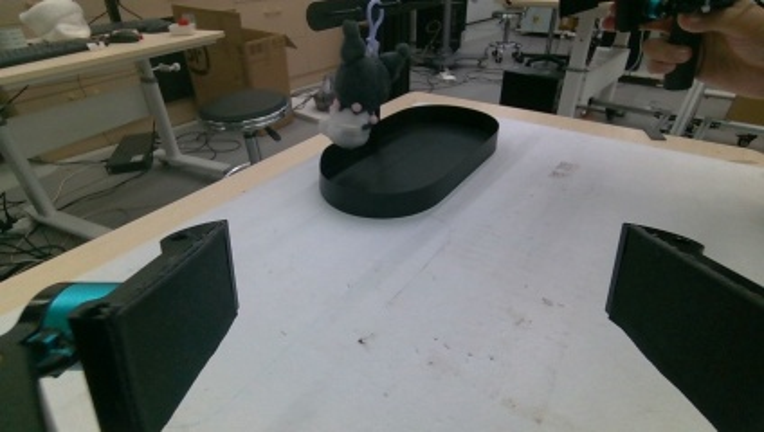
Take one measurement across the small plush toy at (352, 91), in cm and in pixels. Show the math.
Actual size ≈ 11.6 cm
Edge pixels: (332, 138), (374, 43)
Size in the image = √((374 − 332)² + (138 − 43)²) = 104 px
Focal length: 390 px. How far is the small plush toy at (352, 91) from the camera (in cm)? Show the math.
Distance from the camera = focal length × actual size / size in the image = 390 × 11.6 / 104 = 43.5 cm
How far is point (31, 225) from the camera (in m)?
1.53
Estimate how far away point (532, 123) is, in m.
0.62
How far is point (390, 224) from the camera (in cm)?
39.3
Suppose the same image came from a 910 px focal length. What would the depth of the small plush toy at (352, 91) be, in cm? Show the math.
Distance from the camera = focal length × actual size / size in the image = 910 × 11.6 / 104 = 101.5 cm
